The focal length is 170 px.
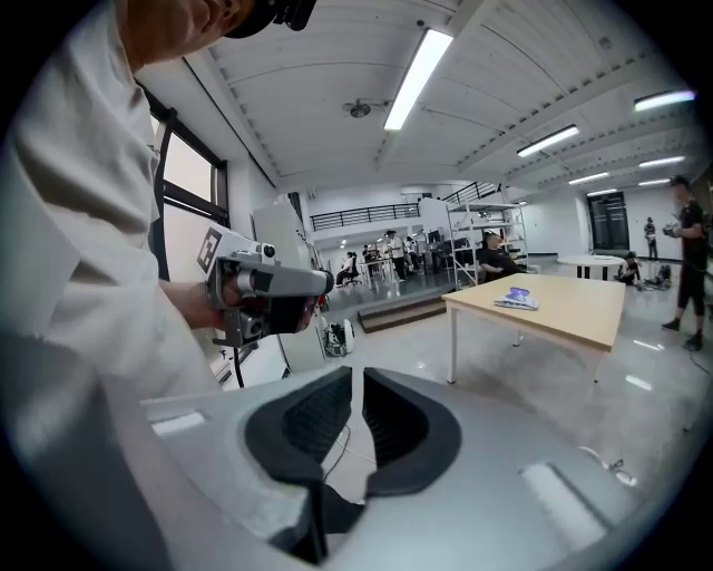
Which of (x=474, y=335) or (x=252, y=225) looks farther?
(x=474, y=335)

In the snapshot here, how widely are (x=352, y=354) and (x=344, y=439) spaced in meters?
1.147

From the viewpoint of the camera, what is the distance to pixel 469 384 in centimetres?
121.6

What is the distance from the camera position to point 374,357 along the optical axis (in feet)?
6.443

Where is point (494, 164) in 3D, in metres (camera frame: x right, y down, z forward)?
(3.333, -2.943, 2.912)

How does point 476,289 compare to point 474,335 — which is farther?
point 474,335

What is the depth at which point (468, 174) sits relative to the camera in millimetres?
3252

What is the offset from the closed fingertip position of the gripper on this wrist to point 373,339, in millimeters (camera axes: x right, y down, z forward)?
(238, 766, 2309)

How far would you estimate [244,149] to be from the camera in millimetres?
1474

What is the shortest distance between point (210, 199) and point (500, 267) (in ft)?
13.346

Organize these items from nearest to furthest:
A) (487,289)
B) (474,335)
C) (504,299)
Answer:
1. (504,299)
2. (487,289)
3. (474,335)

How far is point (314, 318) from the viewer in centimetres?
184.9

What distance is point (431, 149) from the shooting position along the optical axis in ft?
8.276

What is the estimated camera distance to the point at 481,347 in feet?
5.457

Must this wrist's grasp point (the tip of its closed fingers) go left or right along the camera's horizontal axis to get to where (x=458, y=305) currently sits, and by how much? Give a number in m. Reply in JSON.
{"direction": "right", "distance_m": 0.679}

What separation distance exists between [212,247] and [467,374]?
6.352 ft

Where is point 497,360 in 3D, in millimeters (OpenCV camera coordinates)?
(1451, 797, 1365)

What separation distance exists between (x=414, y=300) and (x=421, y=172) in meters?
2.717

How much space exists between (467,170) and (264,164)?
13.211 feet

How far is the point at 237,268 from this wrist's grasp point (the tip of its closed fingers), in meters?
0.163

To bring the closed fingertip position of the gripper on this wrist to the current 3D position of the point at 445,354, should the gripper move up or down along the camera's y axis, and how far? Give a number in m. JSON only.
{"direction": "down", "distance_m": 0.763}

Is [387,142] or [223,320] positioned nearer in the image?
[223,320]

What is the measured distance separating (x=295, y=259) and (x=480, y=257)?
9.396ft

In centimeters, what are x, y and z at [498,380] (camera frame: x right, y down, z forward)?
(126.5, 87.0, 112.6)

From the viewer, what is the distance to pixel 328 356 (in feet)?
6.820

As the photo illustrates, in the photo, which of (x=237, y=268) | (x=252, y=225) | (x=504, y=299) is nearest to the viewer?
(x=237, y=268)

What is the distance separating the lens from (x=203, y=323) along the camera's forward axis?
19.0cm
